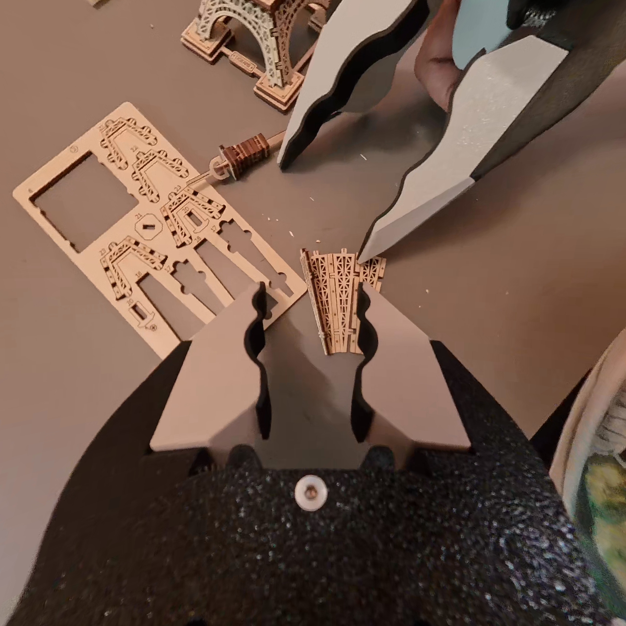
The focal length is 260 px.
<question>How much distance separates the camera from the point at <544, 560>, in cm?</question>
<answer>Roughly 4.5cm.</answer>
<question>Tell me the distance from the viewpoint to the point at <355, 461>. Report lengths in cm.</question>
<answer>Close to 14.9cm.</answer>
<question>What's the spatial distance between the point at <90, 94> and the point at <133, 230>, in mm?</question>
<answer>Just about 97mm.</answer>
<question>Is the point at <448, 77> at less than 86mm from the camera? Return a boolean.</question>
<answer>false</answer>
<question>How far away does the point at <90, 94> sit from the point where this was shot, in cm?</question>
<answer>16.8cm.</answer>
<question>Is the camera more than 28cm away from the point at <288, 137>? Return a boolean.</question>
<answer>false</answer>
